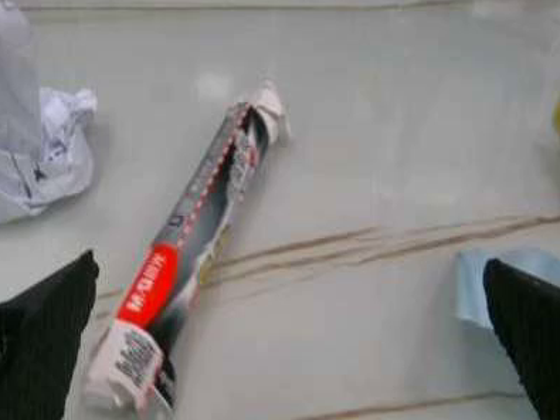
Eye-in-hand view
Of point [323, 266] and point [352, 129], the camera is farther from point [352, 129].
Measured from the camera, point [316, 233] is 27.4 centimeters away.
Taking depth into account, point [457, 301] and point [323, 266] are 7.0 centimeters apart.
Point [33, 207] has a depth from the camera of 26.2 centimeters.
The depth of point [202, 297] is 23.8 centimeters.
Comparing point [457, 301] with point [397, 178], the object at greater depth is point [397, 178].
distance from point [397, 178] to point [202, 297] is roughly 14.8 centimeters
